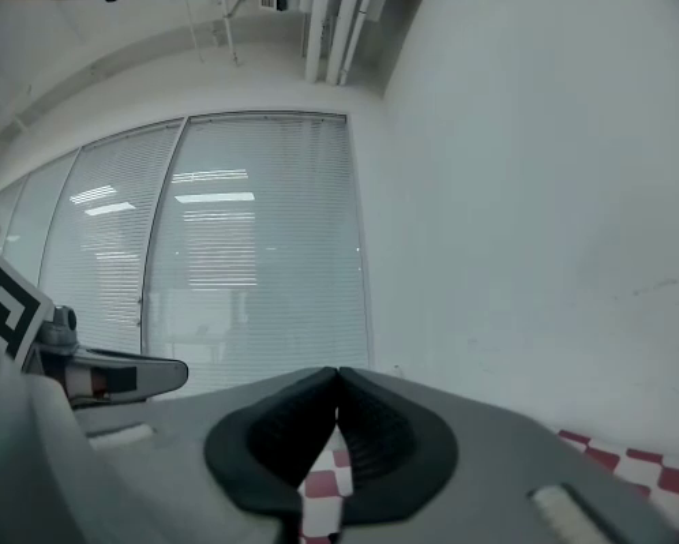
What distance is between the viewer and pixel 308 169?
103.3cm

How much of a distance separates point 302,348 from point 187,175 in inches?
42.86

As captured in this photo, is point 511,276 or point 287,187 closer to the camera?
point 511,276

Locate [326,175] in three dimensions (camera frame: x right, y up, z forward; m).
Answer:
(-0.069, 0.521, 1.044)

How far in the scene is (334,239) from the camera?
38.43 inches

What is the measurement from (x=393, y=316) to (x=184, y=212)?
115.0cm

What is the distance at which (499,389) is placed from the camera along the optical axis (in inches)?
18.82

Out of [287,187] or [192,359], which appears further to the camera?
[287,187]

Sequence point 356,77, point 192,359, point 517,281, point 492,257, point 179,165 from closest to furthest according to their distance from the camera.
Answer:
point 517,281 < point 492,257 < point 192,359 < point 179,165 < point 356,77

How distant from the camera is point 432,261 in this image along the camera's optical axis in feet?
2.726

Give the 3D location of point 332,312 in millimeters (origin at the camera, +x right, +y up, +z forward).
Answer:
(-33, -182, 904)

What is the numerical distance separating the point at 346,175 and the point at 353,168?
0.058 m

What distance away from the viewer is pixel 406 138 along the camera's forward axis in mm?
973

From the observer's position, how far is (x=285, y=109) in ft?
3.496

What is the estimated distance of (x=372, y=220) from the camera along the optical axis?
1.012 metres

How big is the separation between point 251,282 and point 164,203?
2.189 feet

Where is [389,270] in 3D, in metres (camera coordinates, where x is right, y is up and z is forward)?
(0.238, 0.006, 0.969)

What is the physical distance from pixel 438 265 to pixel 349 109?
1.176 metres

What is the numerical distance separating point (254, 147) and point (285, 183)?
318 mm

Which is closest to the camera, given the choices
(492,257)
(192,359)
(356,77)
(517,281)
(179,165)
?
(517,281)

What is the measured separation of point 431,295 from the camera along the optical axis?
0.837 m

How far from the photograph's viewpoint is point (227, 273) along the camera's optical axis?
33.86 inches
